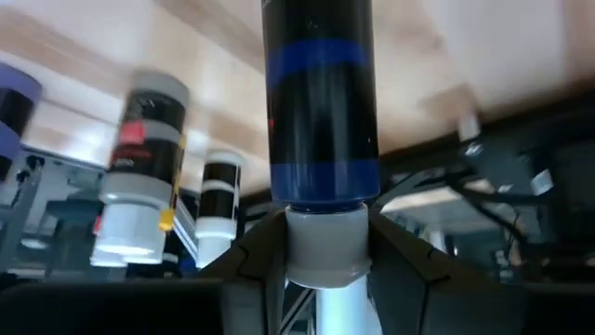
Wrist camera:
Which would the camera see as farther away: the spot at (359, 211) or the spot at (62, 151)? spot at (62, 151)
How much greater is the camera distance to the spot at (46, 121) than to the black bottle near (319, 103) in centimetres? 14.4
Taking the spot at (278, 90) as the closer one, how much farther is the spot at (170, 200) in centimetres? 7.4
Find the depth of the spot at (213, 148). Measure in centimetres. 26.9
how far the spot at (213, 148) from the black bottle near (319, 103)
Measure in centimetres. 20.2
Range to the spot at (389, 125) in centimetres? 22.7
